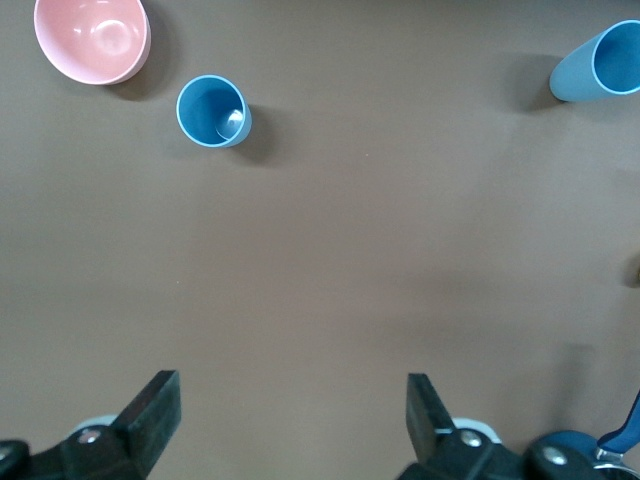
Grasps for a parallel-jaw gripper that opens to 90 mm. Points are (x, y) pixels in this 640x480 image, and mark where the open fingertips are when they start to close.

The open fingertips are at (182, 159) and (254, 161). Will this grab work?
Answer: No

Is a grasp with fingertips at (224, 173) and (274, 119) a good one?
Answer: No

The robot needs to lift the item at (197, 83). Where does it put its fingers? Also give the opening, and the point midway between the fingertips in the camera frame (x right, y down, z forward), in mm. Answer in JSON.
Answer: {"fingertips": [[201, 148], [234, 80]], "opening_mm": 90, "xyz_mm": [-125, -151, 461]}

